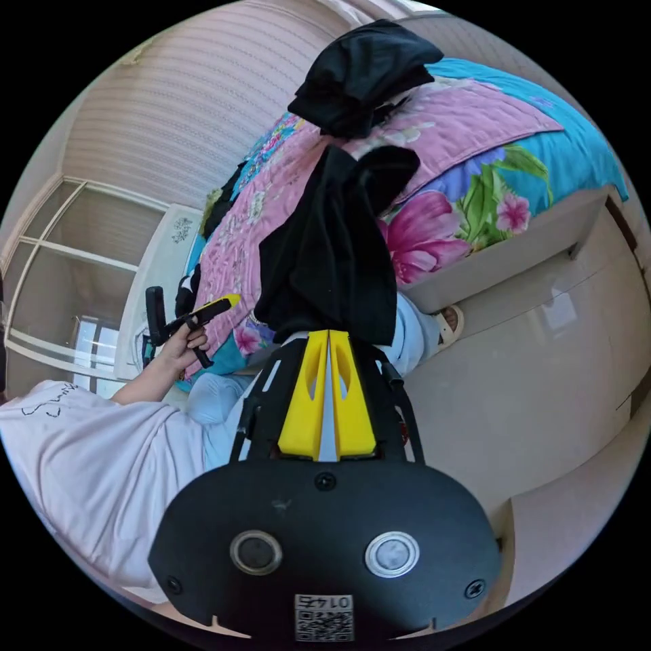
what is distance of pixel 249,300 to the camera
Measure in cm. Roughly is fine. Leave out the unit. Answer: 45
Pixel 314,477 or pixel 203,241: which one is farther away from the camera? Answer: pixel 203,241
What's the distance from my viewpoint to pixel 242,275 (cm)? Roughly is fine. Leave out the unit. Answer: 52
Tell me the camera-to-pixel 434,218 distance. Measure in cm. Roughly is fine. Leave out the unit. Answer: 21
